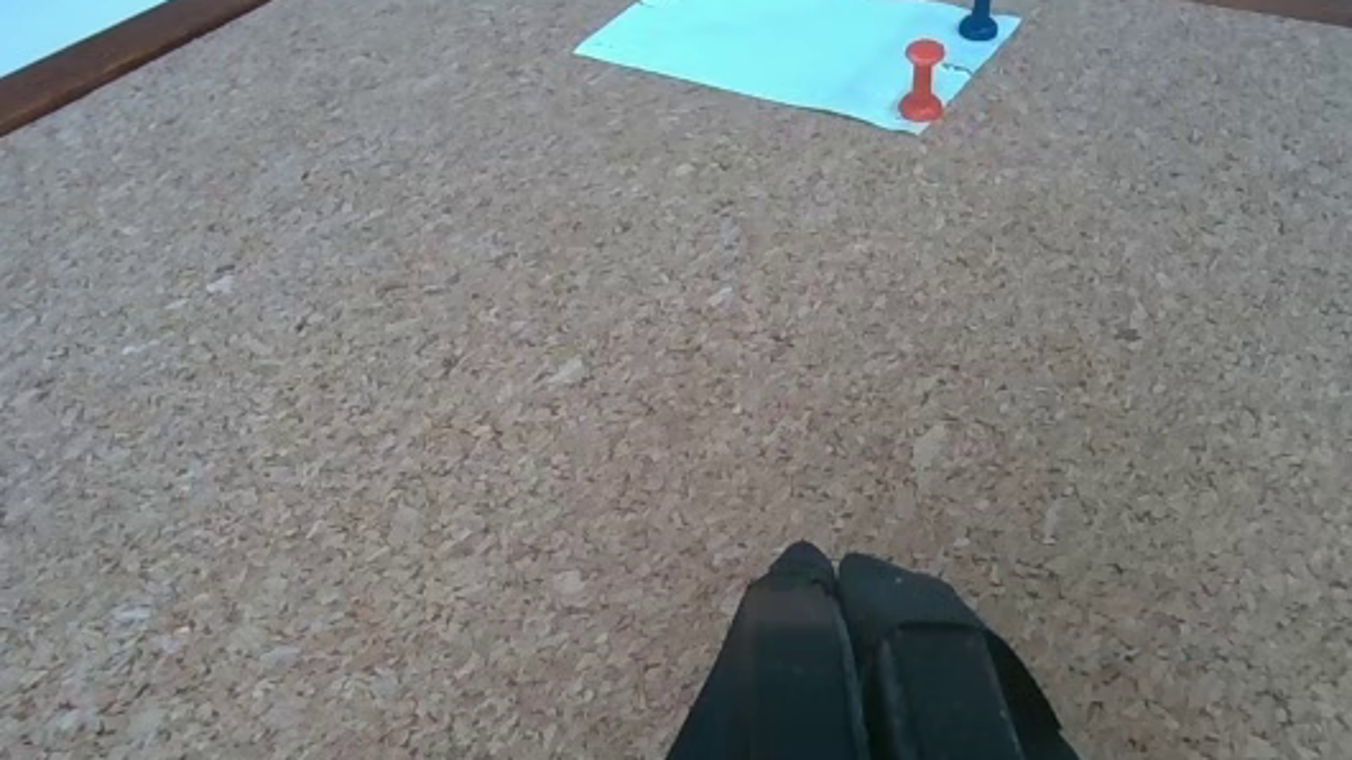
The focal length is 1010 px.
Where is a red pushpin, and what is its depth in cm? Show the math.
Location: (922, 80)
Edge pixels: (920, 39), (920, 123)
Size in the image = 123 - 39 = 84 px
True size ≈ 1.4 cm
Depth = focal length · true size / size in the image = 1010 · 1.4 / 84 = 16.8 cm
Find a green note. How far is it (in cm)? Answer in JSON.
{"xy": [789, 39], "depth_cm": 19.9}
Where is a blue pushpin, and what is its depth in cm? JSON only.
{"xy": [980, 1], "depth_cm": 19.4}
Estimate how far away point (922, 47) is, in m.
0.174
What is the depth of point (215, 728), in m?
0.102
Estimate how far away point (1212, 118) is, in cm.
17.3
